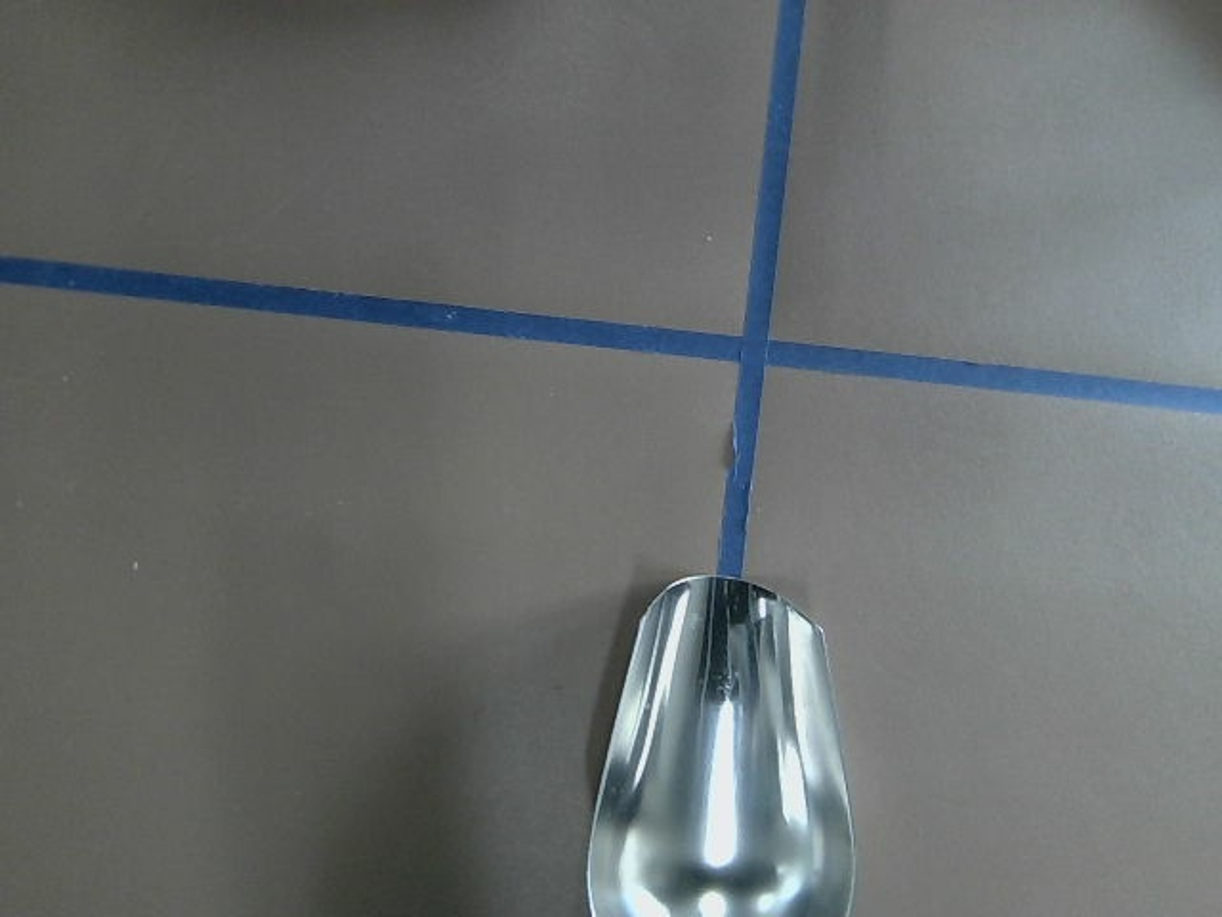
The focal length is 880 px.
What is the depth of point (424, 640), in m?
0.342
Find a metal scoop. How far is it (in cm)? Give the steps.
Pixel: (722, 765)
Opposite edges: (610, 746), (839, 746)
Apparent size = 839 - 610 = 229 px
Actual size ≈ 8.7 cm
Distance from the camera = focal length * actual size / apparent size = 880 * 8.7 / 229 = 33.4 cm
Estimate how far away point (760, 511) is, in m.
0.350
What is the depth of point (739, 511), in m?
0.349
